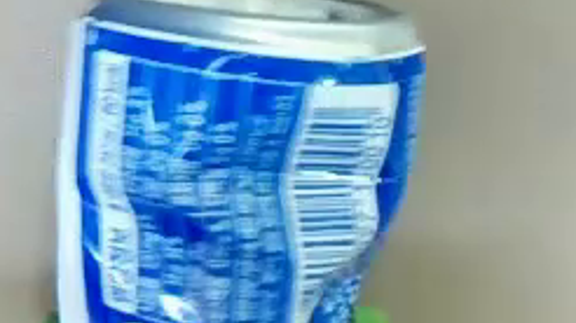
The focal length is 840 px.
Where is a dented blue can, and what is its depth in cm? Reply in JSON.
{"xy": [237, 244], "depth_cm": 11.1}
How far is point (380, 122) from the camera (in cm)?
11.1
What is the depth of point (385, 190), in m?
0.12
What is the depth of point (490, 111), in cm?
15.6
